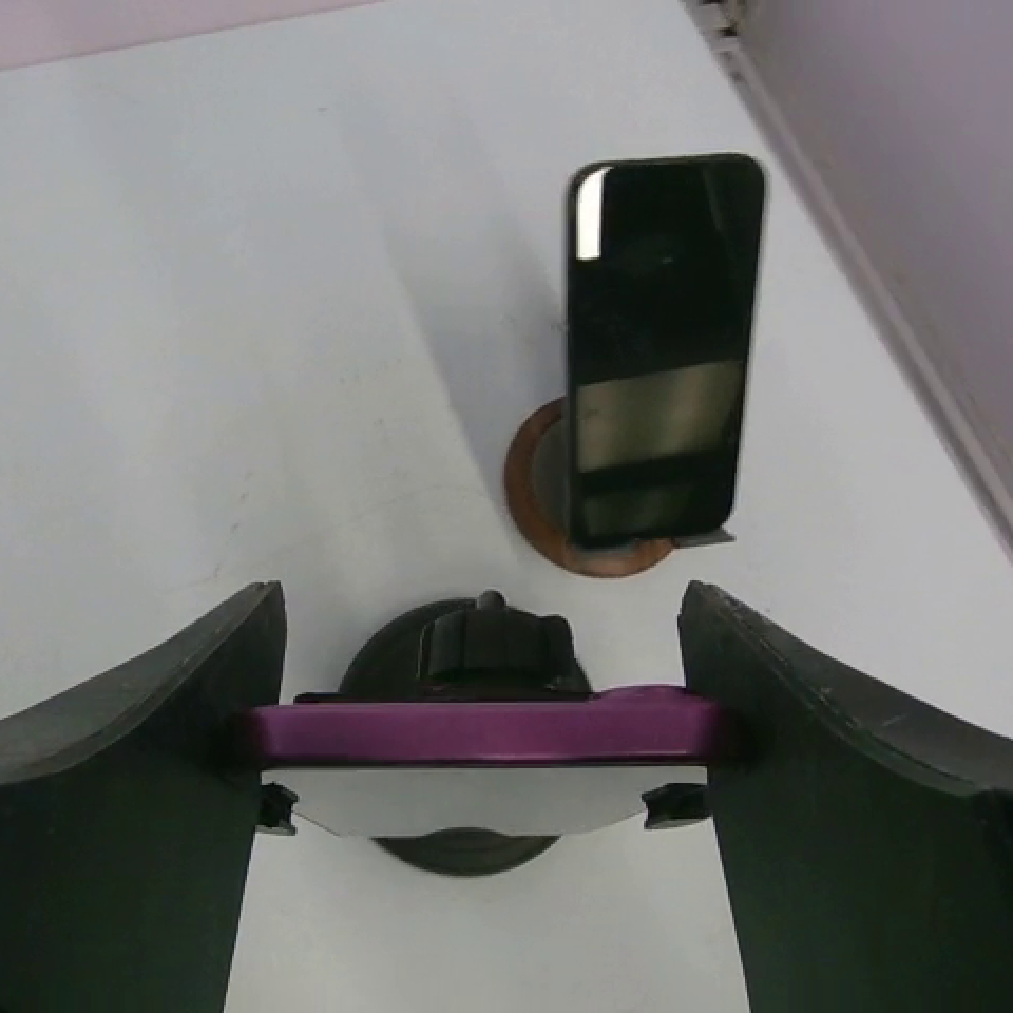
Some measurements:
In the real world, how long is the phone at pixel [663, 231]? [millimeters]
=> Roughly 143 mm.
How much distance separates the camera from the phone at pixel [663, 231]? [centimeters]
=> Roughly 28.2 cm from the viewpoint.
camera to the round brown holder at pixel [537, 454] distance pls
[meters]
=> Looks like 0.392 m.
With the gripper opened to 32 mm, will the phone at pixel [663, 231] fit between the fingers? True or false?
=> false
